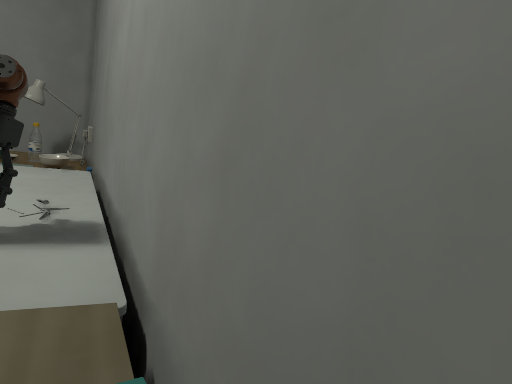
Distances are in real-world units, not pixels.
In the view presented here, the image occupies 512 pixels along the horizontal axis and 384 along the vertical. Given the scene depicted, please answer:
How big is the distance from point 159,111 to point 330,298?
53.9 centimetres

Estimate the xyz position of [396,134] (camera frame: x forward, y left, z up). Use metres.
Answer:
(0.193, -0.071, 0.029)

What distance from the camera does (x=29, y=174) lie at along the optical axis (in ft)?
4.771

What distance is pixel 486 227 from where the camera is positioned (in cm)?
15.0

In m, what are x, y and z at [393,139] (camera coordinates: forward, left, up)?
(0.195, -0.070, 0.027)

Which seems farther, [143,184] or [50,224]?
[50,224]

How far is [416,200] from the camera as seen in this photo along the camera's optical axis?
0.180 m

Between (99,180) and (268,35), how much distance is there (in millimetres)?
1497

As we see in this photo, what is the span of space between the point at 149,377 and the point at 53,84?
96.65 inches

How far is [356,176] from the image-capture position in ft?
0.714

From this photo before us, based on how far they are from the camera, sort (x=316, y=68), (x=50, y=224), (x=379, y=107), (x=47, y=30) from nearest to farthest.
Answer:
(x=379, y=107), (x=316, y=68), (x=50, y=224), (x=47, y=30)

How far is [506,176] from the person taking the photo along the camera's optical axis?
14.4 cm

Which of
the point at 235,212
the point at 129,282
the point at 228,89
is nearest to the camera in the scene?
the point at 235,212

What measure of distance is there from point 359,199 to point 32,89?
7.918 ft

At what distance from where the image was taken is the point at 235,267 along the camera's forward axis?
357 millimetres

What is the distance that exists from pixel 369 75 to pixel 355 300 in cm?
12.5

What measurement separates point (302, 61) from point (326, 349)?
0.636 ft

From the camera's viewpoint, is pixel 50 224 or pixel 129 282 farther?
pixel 50 224

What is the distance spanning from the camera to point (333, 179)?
236 mm

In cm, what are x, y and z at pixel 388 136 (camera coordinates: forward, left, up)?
(19.8, -6.8, 2.9)

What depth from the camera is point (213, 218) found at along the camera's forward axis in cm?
41.4

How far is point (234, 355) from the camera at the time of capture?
1.141 feet

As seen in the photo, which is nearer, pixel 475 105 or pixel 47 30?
pixel 475 105
